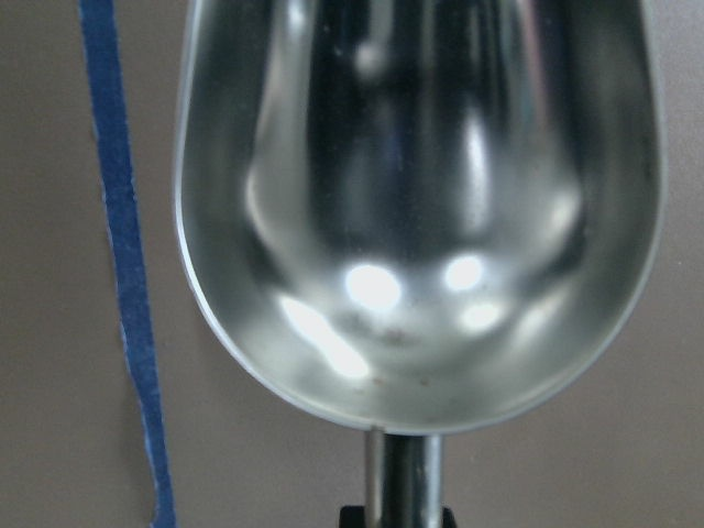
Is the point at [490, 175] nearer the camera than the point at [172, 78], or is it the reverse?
the point at [490, 175]
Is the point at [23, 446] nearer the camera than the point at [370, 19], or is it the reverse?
the point at [370, 19]
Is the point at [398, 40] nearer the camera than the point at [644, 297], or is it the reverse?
the point at [398, 40]
